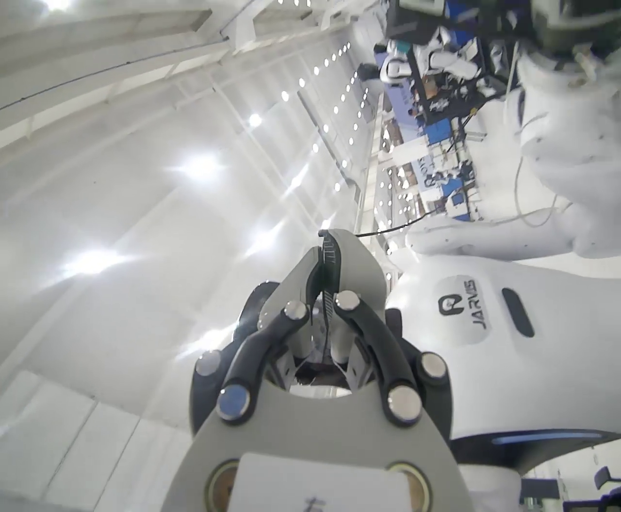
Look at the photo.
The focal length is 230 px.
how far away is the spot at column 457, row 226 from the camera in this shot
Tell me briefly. The distance between the lens and the spot at column 457, row 226 is 486 mm.
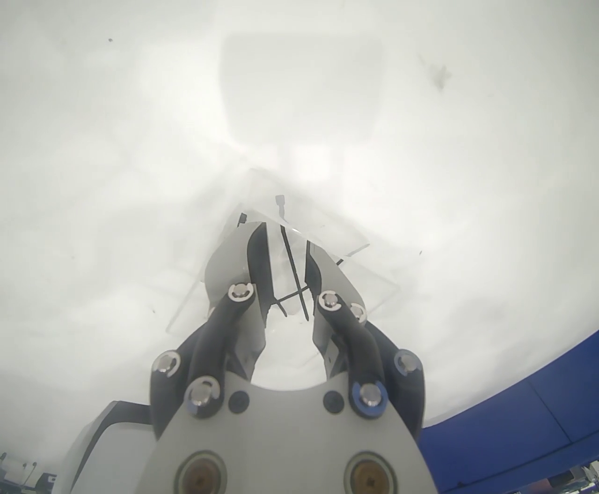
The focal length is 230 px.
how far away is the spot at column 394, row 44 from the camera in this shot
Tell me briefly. The distance between the lens and the spot at column 394, row 44 is 92 mm.
